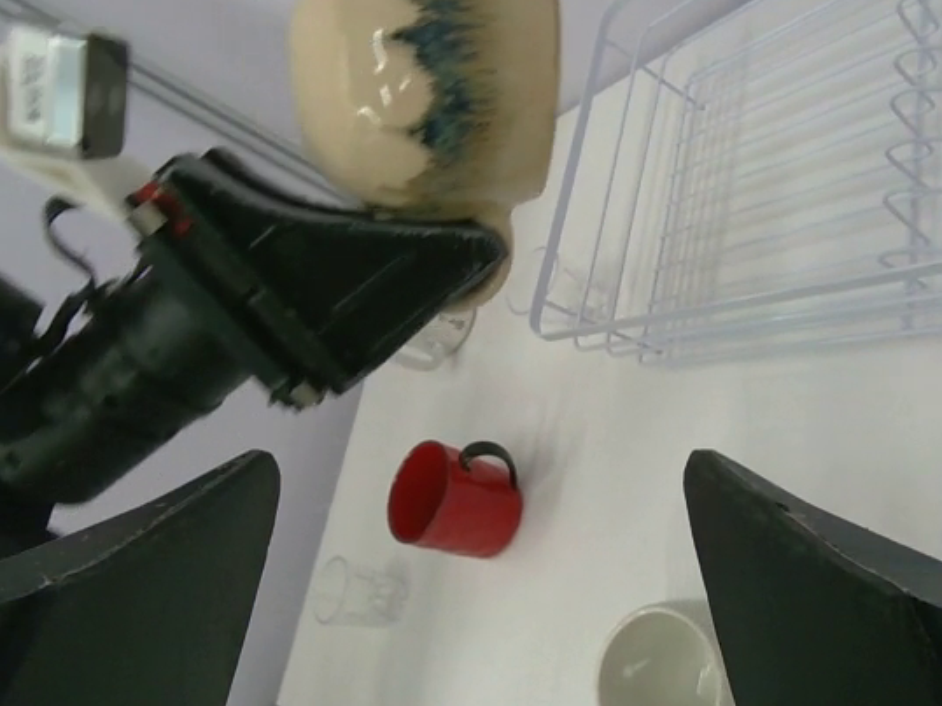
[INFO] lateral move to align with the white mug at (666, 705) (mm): right by 97
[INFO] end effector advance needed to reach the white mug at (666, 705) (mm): 19
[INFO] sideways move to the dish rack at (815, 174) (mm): right by 229
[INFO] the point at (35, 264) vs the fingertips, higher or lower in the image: higher
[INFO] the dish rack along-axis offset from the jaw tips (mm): 333
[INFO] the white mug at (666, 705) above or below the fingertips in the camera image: below
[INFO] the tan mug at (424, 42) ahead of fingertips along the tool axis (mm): 133
